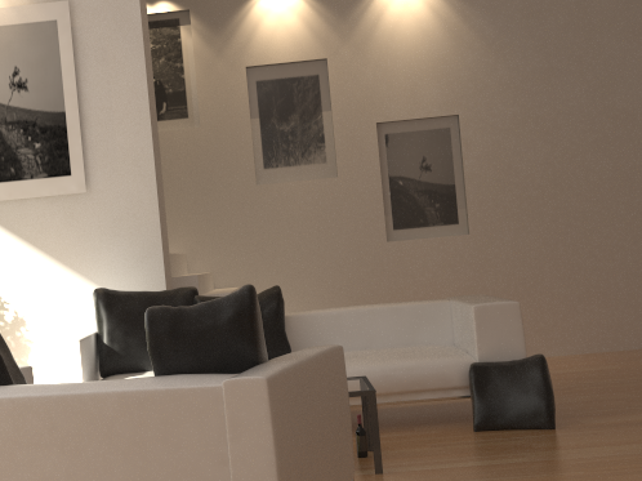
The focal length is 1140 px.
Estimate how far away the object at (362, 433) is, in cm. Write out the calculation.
Edges: (360, 414), (363, 458)
Physical size ≈ 24.2 cm
Size in the image = sqrt((363 - 360)^2 + (458 - 414)^2) = 44 px
Depth = focal length * physical size / size in the image = 1140 * 24.2 / 44 = 627.0 cm
